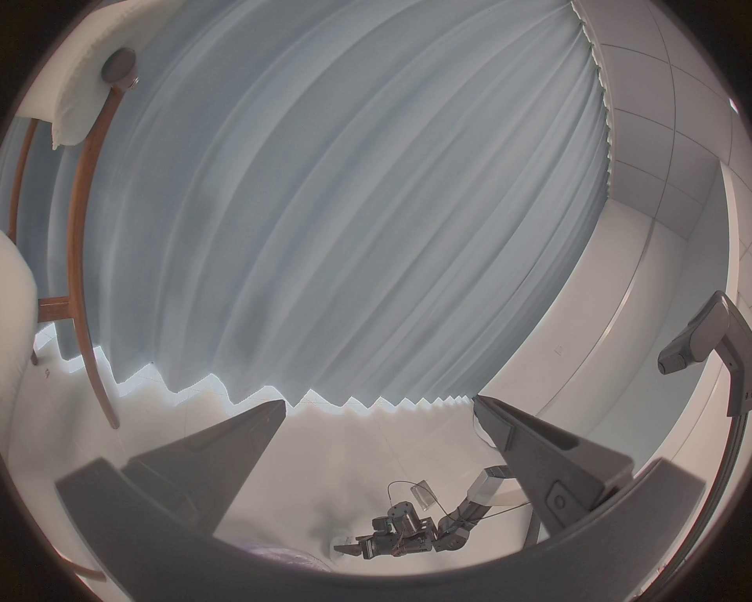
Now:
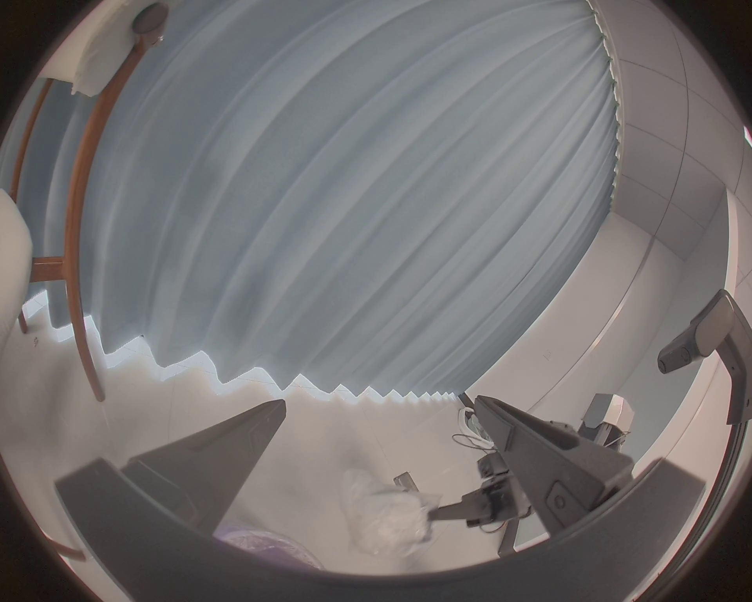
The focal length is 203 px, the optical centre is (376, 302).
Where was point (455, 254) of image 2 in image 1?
[456, 260]
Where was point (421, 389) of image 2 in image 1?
[433, 395]
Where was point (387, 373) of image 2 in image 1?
[397, 382]
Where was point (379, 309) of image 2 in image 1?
[384, 320]
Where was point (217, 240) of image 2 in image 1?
[219, 267]
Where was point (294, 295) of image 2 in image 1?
[299, 314]
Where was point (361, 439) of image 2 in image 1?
[375, 450]
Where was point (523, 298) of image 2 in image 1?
[529, 295]
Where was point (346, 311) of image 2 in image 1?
[351, 326]
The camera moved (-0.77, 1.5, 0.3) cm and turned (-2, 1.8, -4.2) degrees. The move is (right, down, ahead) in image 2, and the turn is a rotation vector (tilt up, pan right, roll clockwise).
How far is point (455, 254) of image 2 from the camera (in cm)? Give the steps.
In image 1: (456, 260)
Lens distortion: small
With the camera's turn undone = (456, 260) rotated by (2, -1.8, 4.2) degrees = (452, 259)
Parallax in y = 259 - 254 = 5 px, too small to triangulate
Estimated depth ≈ 60.8 cm
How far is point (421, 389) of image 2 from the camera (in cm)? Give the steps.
In image 1: (433, 395)
Lens distortion: small
With the camera's turn undone = (433, 395) rotated by (2, -1.8, 4.2) degrees = (419, 389)
Parallax in x = 419 - 421 = -2 px, too small to triangulate
Estimated depth ≈ 122.6 cm
